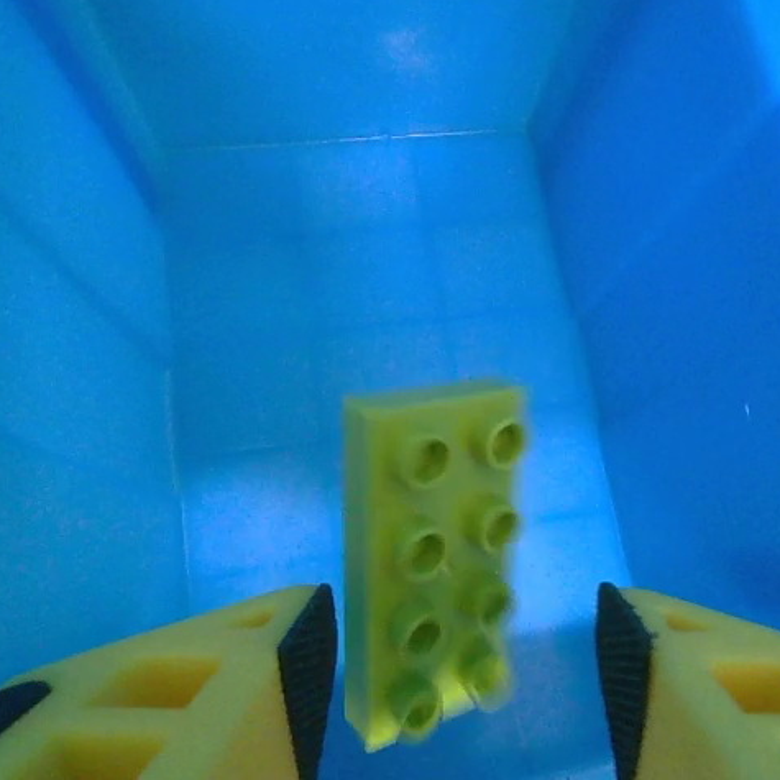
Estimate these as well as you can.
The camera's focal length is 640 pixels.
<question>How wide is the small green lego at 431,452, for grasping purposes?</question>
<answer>Just about 2.9 cm.</answer>
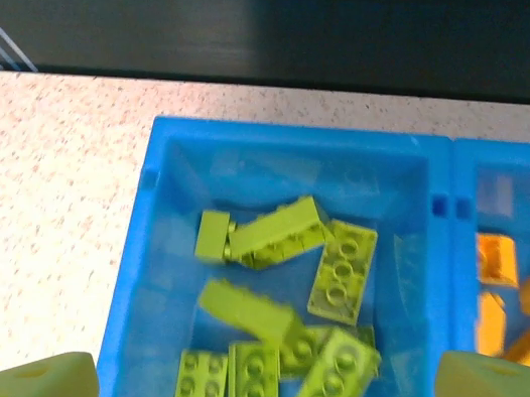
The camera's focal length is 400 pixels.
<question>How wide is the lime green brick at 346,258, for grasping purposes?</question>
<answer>Just about 3.3 cm.</answer>
